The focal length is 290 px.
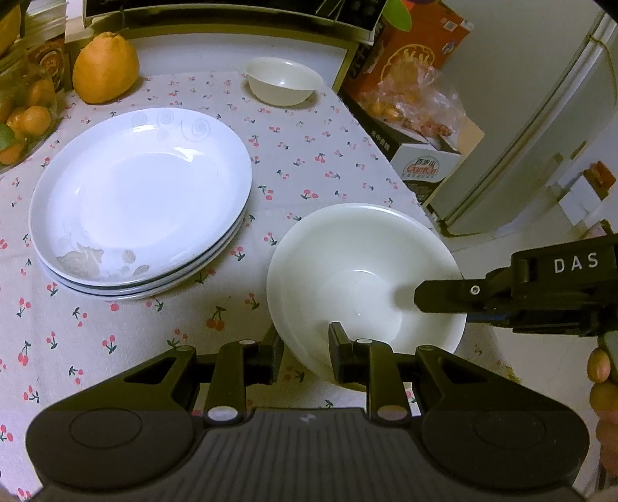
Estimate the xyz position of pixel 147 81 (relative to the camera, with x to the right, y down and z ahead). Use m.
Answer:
(-0.222, -0.251, 0.297)

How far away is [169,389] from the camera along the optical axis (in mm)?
65

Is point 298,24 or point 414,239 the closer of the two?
point 414,239

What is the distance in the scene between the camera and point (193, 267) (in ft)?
0.496

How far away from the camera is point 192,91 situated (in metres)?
0.308

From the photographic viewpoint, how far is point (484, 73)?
0.490 meters

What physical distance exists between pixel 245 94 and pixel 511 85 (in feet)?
2.000

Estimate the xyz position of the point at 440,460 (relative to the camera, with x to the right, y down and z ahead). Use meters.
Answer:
(0.026, 0.038, 0.040)

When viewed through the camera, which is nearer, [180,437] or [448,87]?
[180,437]

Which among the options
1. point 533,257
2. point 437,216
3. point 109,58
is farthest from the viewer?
point 437,216

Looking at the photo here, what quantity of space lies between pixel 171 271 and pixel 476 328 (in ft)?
0.865

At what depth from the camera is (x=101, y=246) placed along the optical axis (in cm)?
15.2

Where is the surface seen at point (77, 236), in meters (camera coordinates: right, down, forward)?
(-0.155, -0.016, 0.148)

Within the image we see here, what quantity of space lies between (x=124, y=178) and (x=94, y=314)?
0.117 meters

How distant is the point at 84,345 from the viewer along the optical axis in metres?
0.135

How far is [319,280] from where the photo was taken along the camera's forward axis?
0.577ft

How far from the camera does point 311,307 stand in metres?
0.168

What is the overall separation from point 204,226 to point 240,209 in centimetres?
3.8

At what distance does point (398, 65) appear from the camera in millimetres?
526

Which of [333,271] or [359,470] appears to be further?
[333,271]

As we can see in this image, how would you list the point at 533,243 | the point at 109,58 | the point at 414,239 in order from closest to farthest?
the point at 414,239 < the point at 109,58 < the point at 533,243

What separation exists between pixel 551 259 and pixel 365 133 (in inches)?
12.61

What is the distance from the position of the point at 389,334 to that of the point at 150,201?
199mm
